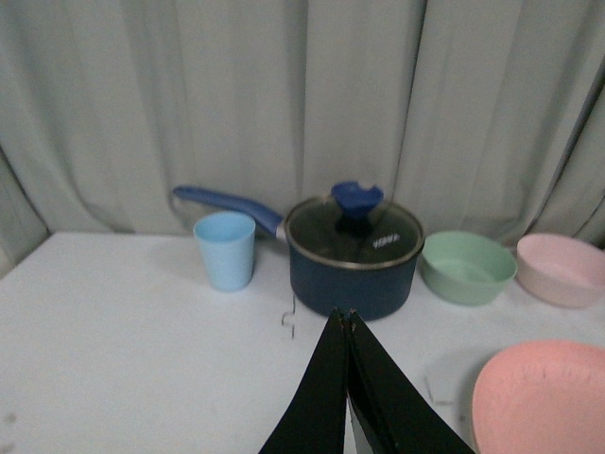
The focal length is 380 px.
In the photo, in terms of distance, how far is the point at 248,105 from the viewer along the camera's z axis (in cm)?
46.1

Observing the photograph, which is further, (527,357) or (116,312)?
(116,312)

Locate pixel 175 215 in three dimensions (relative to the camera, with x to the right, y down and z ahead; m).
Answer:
(-0.192, -0.026, 0.568)

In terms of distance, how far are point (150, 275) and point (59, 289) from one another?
0.117 metres

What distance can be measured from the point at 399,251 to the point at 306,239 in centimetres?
10.6

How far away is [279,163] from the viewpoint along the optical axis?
50.6 centimetres

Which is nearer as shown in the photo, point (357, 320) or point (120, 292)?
point (357, 320)

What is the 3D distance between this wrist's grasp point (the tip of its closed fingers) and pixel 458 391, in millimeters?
342

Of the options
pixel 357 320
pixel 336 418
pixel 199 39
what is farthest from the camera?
pixel 199 39

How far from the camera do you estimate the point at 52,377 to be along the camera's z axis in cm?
38.7

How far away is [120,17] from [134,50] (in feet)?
0.111

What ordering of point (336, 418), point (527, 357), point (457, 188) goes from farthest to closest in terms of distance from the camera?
point (457, 188)
point (527, 357)
point (336, 418)

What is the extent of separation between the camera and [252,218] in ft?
1.637

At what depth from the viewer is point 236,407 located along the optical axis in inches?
14.14

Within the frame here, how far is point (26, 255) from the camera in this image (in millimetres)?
564

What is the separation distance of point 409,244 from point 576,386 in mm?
212

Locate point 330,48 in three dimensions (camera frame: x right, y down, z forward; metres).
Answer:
(0.031, -0.203, 0.415)

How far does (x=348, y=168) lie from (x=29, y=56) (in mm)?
408

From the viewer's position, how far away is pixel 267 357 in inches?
16.20

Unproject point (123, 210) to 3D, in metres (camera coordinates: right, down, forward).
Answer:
(-0.273, -0.034, 0.573)

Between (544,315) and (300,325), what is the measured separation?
0.312 m

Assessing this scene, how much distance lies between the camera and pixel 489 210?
1.818 ft

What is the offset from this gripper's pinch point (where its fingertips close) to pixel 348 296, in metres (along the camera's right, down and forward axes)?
(0.043, 0.051, 0.327)

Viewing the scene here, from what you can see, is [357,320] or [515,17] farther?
[515,17]

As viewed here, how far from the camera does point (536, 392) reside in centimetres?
36.3

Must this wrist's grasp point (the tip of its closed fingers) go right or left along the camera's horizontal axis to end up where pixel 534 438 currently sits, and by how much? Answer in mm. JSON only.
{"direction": "right", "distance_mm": 194}

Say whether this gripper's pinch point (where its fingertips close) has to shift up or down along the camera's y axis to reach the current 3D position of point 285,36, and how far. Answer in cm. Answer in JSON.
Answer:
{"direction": "up", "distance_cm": 24.0}
